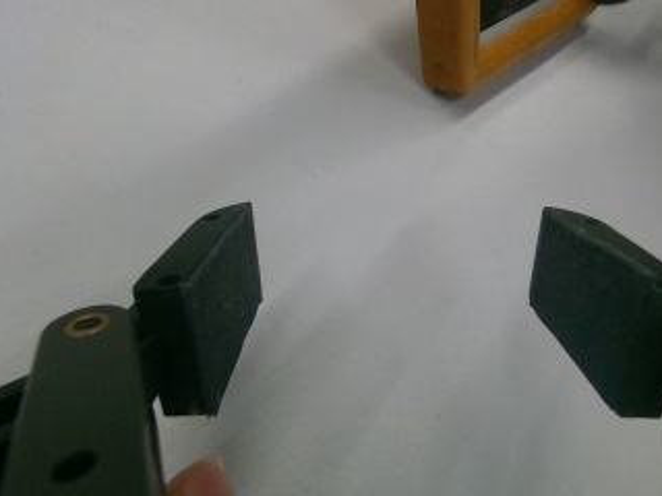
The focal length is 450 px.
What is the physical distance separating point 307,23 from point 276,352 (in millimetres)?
147

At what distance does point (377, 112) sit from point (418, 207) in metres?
0.046

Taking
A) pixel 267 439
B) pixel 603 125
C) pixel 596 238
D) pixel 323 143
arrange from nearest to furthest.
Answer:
1. pixel 596 238
2. pixel 267 439
3. pixel 323 143
4. pixel 603 125

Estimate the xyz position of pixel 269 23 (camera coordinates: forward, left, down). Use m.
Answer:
(0.193, 0.026, -0.096)

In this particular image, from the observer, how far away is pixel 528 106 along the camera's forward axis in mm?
187

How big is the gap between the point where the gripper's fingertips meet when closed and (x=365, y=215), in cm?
4.1

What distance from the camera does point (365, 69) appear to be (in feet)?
0.610

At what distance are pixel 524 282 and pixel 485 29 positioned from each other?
105 millimetres

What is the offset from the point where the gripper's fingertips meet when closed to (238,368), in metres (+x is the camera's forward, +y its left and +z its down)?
(0.011, 0.037, 0.036)

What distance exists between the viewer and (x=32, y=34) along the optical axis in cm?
17.3

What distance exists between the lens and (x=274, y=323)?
0.125 metres

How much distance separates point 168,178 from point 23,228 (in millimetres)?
41

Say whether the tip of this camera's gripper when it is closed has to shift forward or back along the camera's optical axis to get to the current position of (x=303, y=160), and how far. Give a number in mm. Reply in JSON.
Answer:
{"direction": "forward", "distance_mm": 50}

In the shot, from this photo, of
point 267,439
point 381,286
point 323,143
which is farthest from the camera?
point 323,143

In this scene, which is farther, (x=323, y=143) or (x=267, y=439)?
(x=323, y=143)

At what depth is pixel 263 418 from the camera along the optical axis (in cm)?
11.2

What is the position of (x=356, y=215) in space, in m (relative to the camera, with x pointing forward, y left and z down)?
(0.147, -0.009, -0.011)

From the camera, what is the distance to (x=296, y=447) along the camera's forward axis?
109mm

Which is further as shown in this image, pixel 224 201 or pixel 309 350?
pixel 224 201

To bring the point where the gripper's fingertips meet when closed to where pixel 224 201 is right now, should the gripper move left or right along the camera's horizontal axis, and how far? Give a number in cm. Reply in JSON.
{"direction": "left", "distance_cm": 4.6}

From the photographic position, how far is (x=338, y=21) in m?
0.200

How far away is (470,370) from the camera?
4.86 inches

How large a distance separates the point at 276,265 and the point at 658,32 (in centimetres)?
24.9

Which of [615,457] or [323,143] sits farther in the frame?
[323,143]

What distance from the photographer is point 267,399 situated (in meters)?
0.114

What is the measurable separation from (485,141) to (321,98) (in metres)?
0.066

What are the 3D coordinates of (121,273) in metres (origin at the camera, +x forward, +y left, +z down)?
(0.128, 0.057, 0.007)
